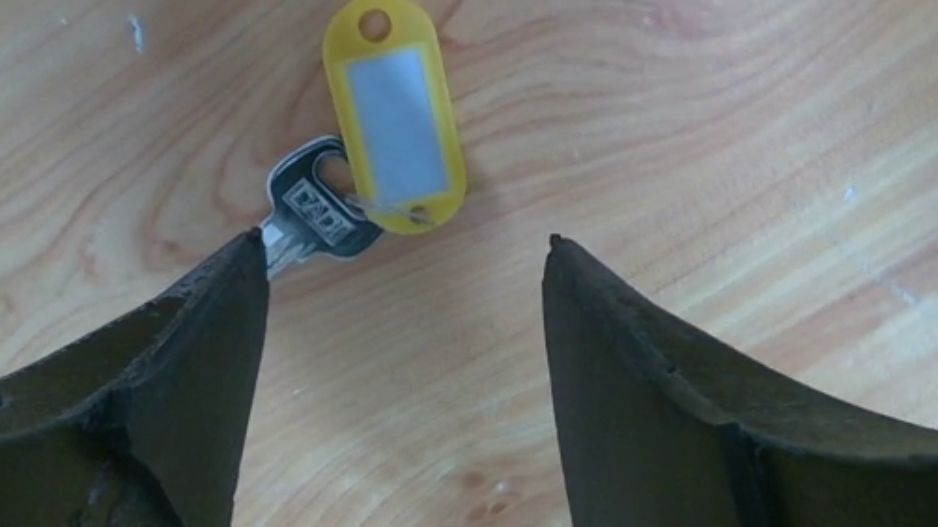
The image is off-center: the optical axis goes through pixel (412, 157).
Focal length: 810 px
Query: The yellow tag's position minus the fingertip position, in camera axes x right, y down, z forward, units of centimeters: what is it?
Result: -0.2, -2.5, 0.6
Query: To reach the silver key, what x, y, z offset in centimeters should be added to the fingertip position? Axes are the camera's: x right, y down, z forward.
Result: -1.8, -0.6, 1.5
